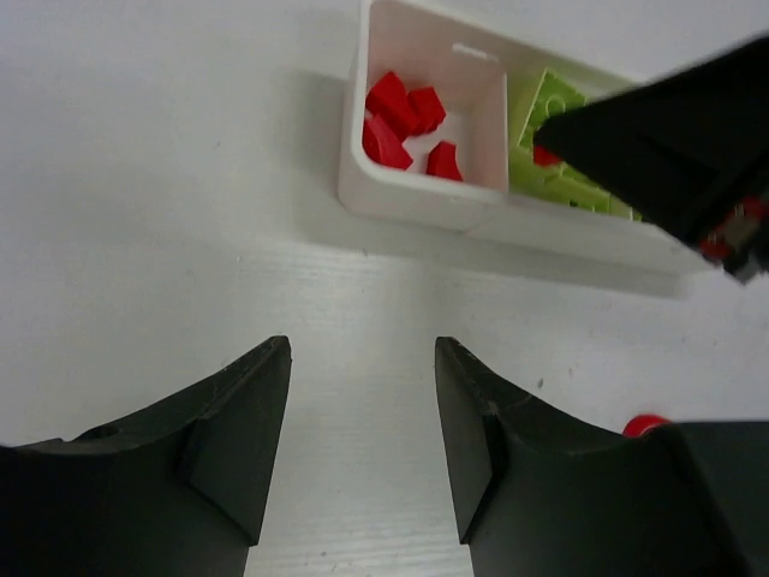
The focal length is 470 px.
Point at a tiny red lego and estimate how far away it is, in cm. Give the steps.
Position in the image: (423, 99)
Edge pixels: (423, 88), (431, 131)
Size in pixels = sqrt((431 - 423)^2 + (131 - 88)^2) = 44 px
Real size ≈ 2.3 cm
Depth = focal length * real size / size in pixels = 470 * 2.3 / 44 = 24.6 cm
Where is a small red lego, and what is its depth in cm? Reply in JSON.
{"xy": [441, 161], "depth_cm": 26.0}
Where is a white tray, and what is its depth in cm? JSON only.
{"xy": [430, 45], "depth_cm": 24.2}
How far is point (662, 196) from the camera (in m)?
0.163
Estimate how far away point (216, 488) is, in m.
0.084
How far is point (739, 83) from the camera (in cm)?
15.1
